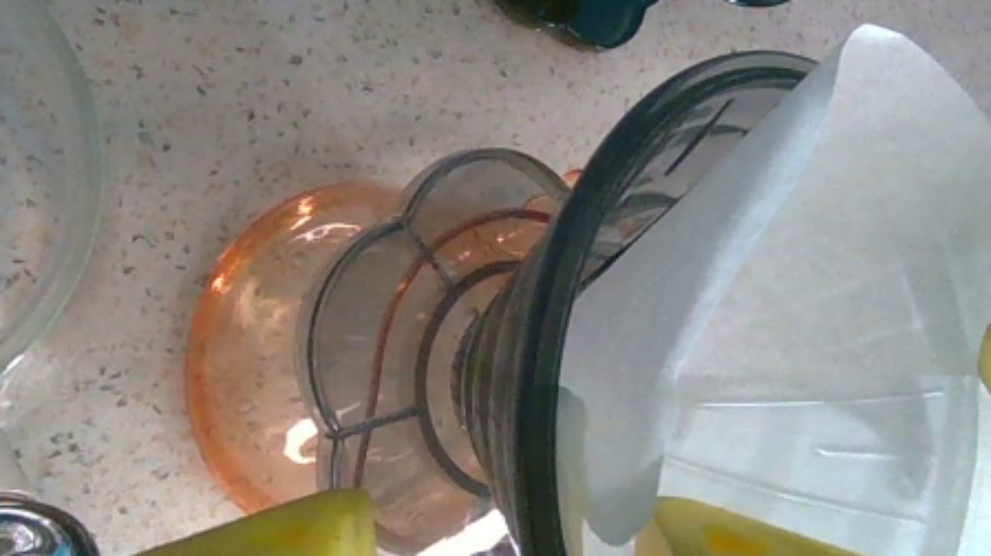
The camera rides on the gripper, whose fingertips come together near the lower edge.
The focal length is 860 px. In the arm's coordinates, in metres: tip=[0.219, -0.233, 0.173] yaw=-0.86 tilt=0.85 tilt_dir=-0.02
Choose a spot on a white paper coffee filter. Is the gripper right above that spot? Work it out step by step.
White paper coffee filter: at (846, 294)
Going straight down, the gripper lands at: (130, 415)
Offset right in the picture ~ 0.068 m
Offset up in the picture ~ 0.028 m
Picture right, in the arm's axes = (cos(yaw), sin(yaw)) = (cos(-0.86), sin(-0.86)) = (0.652, -0.758)
Picture up, in the arm's axes = (-sin(yaw), cos(yaw)) = (0.758, 0.652)
Move = offset right * picture right + offset up * picture up = 0.068 * (0.652, -0.758) + 0.028 * (0.758, 0.652) = (0.066, -0.033) m
New position = tip + move = (0.219, -0.233) + (0.066, -0.033) = (0.285, -0.266) m
Length of the move = sqrt(0.066**2 + (-0.033)**2) = 0.074 m
Lined up (within 0.02 m)? 0.074 >= 0.02, so no
